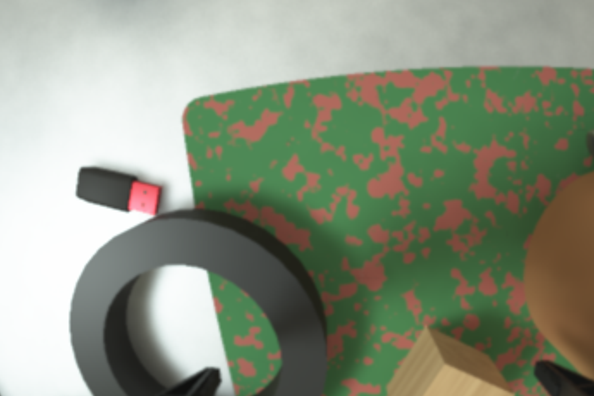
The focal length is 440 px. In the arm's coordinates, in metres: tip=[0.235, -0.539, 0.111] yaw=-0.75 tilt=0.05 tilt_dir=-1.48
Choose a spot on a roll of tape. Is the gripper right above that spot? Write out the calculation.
Roll of tape: pixel (243, 266)
Going straight down, the gripper lands at: (369, 320)
Gap right in the image: about -0.047 m
Gap up in the image: about 0.033 m
Image right, in the arm's axes = (cos(yaw), sin(yaw)) = (cos(-0.75), sin(-0.75)) = (0.732, -0.682)
Image up, in the arm's axes = (-sin(yaw), cos(yaw)) = (0.682, 0.732)
Move = gap right * image right + gap up * image up = -0.047 * (0.732, -0.682) + 0.033 * (0.682, 0.732) = (-0.012, 0.056) m
Target = tip + move = (0.235, -0.539) + (-0.012, 0.056) = (0.223, -0.483) m
Distance to move = sqrt((-0.012)^2 + 0.056^2) = 0.057 m
Lined up (within 0.02 m)? 0.057 >= 0.02, so no
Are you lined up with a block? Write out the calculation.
Block: pixel (446, 395)
Going straight down, the gripper lands at: (369, 320)
Gap right in the image: about 0.027 m
Gap up in the image: about -0.017 m
Image right, in the arm's axes = (cos(yaw), sin(yaw)) = (cos(-0.75), sin(-0.75)) = (0.732, -0.682)
Image up, in the arm's axes = (-sin(yaw), cos(yaw)) = (0.682, 0.732)
Move = gap right * image right + gap up * image up = 0.027 * (0.732, -0.682) + (-0.017) * (0.682, 0.732) = (0.008, -0.031) m
Target = tip + move = (0.235, -0.539) + (0.008, -0.031) = (0.243, -0.570) m
Distance to move = sqrt(0.008^2 + (-0.031)^2) = 0.032 m
Lined up (within 0.02 m)? 0.032 >= 0.02, so no
